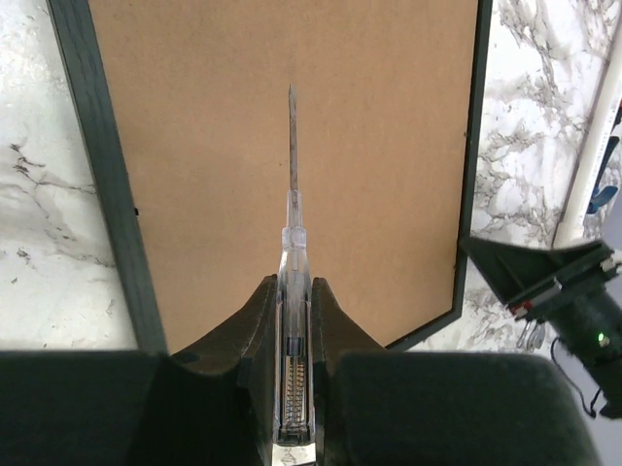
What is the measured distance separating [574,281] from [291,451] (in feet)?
0.99

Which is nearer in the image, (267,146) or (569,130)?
(267,146)

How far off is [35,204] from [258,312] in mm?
155

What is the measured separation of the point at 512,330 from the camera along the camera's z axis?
0.59 metres

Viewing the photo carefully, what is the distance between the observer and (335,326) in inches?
3.68

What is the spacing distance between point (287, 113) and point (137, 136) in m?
0.10

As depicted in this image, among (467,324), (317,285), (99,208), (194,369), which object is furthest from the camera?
(467,324)

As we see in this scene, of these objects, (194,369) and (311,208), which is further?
(311,208)

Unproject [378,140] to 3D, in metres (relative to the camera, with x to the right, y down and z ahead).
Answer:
(0.051, -0.078, 0.305)

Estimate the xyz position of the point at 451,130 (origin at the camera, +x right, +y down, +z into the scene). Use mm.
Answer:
(129, -101, 357)

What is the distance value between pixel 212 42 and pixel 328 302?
0.17 metres

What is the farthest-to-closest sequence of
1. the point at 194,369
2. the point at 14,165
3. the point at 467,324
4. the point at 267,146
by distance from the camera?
1. the point at 467,324
2. the point at 267,146
3. the point at 14,165
4. the point at 194,369

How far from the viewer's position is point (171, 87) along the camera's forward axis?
0.20 m

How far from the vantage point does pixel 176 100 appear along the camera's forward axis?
20.8 centimetres

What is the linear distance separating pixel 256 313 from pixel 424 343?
1.256 ft

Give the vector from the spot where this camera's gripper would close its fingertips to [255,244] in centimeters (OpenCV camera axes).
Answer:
(-3.4, -1.4, 11.3)

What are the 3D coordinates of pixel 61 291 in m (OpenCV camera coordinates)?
(-0.139, 0.030, 0.207)

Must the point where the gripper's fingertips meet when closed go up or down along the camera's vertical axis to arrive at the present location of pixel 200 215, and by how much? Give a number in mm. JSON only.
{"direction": "up", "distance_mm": 33}

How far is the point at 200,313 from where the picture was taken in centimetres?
25.1

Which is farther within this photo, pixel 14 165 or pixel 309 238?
pixel 309 238

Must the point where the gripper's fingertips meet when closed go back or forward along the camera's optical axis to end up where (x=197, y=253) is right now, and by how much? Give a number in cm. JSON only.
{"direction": "forward", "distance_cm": 9.0}

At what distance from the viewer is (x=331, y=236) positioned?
0.992ft

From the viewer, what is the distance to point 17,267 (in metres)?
0.19

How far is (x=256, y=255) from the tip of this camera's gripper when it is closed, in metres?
0.12

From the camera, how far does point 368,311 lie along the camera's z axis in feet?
1.16

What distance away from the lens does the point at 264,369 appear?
0.09 m

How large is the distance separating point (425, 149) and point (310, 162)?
12.6cm
